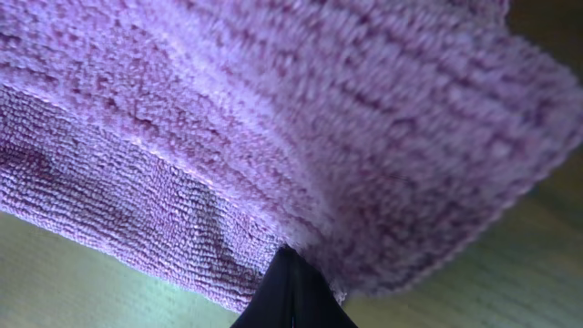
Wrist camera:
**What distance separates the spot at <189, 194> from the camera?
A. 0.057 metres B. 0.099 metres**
B

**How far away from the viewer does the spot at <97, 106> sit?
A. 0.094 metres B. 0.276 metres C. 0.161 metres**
A

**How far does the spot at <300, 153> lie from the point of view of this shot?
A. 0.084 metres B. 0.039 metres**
A

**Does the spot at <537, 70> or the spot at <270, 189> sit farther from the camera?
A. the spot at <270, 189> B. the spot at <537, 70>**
A

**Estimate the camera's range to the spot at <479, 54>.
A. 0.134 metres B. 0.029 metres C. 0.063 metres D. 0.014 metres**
C

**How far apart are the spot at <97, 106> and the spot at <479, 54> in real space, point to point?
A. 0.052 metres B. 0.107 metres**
B

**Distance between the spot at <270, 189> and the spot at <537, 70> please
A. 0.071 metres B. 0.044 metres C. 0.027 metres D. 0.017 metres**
A

